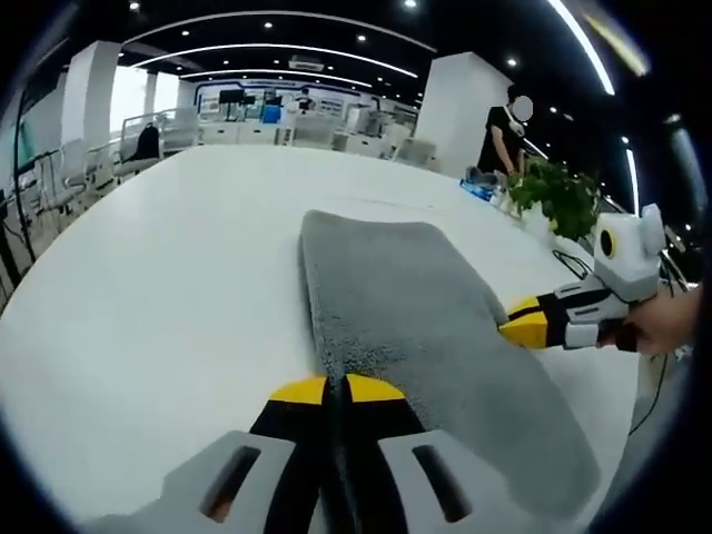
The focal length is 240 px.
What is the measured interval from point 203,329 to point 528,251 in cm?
61.8

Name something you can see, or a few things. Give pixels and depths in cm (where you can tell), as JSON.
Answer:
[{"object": "grey towel", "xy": [423, 334], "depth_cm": 15.2}, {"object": "leafy green plant", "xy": [562, 195]}, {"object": "white table", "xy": [168, 278], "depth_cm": 16.5}]

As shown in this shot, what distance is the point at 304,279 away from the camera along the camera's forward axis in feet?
0.670

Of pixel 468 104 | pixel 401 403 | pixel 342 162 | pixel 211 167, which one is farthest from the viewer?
pixel 468 104

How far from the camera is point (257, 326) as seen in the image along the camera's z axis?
0.504ft

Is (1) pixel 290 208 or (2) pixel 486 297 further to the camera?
(1) pixel 290 208

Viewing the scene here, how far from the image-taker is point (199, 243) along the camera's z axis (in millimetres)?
217

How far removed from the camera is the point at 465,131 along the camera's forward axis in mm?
2436

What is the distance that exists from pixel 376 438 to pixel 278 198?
0.356m

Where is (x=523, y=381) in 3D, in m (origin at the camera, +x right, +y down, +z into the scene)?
(0.135, 0.085, 0.126)

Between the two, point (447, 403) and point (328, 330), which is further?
point (328, 330)

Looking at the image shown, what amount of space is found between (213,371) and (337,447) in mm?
85

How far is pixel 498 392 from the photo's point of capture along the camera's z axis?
0.118 meters

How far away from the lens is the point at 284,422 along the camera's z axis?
2.63 inches

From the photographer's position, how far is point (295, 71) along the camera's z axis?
4356 millimetres

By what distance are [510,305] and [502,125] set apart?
1653 millimetres

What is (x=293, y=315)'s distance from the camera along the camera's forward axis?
6.67 inches

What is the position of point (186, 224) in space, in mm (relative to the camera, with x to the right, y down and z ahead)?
(-200, -57, 242)
